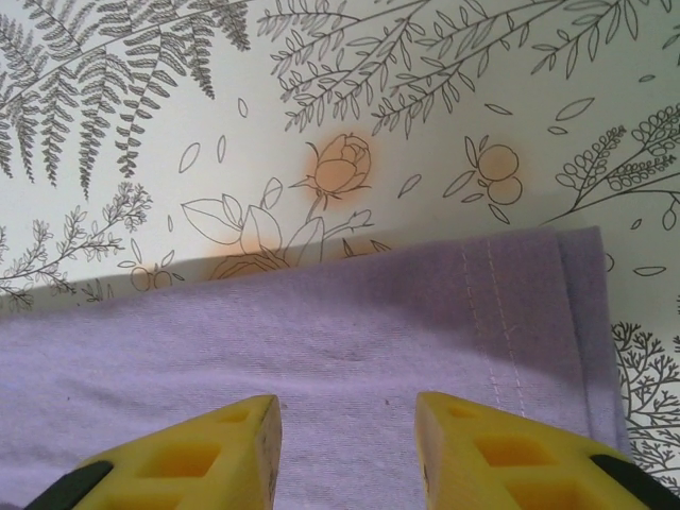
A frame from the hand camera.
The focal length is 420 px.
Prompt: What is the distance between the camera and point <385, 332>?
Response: 12.2 centimeters

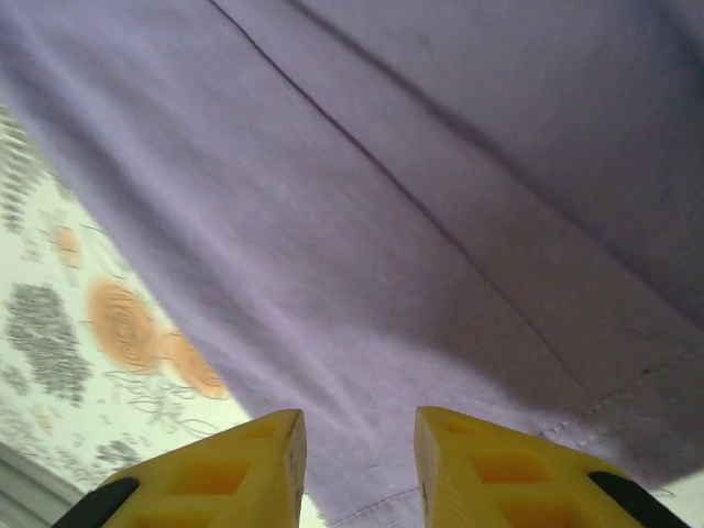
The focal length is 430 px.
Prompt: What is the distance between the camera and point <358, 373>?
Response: 12.9 centimeters

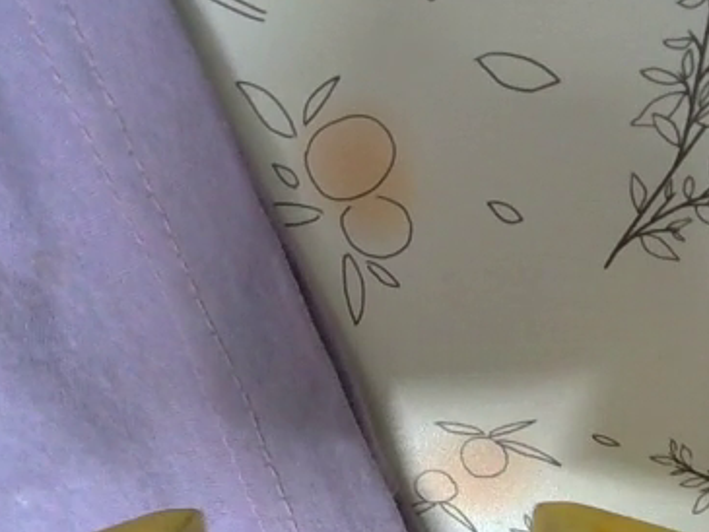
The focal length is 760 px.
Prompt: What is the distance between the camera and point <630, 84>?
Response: 8.8 centimeters

